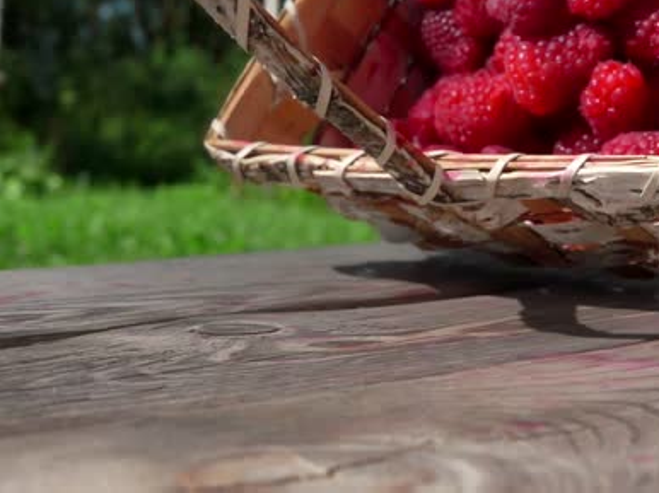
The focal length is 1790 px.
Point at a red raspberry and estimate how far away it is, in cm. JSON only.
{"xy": [552, 67], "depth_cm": 37.9}
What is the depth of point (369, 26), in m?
0.451
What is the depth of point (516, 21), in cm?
38.4
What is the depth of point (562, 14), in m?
0.386
